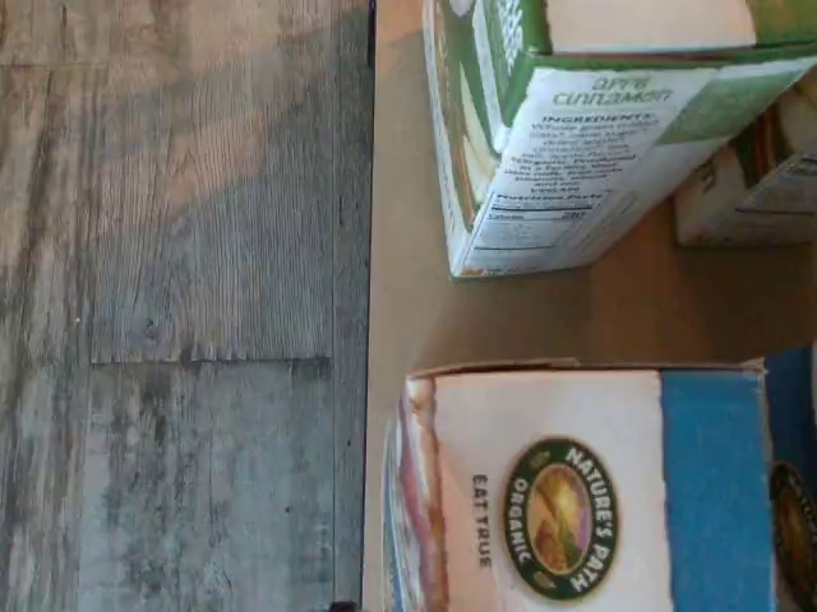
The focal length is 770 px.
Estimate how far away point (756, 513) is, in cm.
13.9
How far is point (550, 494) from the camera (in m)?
0.140
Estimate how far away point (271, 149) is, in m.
0.445
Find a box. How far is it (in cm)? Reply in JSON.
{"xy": [577, 109], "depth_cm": 17.1}
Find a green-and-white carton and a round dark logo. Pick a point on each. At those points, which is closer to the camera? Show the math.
Green-and-white carton: at (753, 196), depth: about 28.1 cm
Round dark logo: at (559, 510), depth: about 14.0 cm
Comparison: 14.0 < 28.1
Closer: round dark logo
